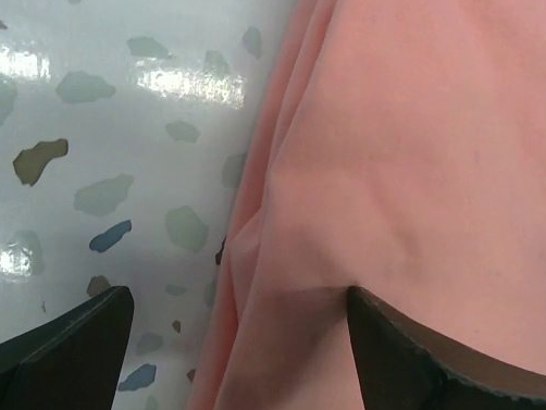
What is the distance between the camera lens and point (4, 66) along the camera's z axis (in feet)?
0.42

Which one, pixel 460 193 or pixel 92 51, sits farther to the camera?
pixel 460 193

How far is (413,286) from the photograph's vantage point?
158 millimetres

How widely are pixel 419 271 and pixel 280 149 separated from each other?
7.1cm

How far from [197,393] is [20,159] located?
0.342 ft

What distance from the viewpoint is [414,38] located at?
0.14m

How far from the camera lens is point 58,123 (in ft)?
0.44

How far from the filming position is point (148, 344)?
0.516 ft

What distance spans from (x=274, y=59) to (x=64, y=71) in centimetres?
7.0

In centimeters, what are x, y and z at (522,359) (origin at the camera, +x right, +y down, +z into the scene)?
(11.3, 7.0, 19.0)

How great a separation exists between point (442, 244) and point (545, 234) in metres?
0.06

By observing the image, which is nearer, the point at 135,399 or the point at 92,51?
the point at 92,51

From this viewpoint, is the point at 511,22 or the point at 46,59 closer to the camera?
the point at 46,59

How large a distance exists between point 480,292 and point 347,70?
0.11 metres

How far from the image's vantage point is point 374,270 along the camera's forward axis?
0.15 metres

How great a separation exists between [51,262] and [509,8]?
0.19 m

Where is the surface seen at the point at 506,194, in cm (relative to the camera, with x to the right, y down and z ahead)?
(9.2, -0.4, 17.0)

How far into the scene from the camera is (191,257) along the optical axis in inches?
6.18

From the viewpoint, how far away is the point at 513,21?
0.16m

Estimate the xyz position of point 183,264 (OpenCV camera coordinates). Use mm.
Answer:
(-33, 22, 156)

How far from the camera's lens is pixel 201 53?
146 mm
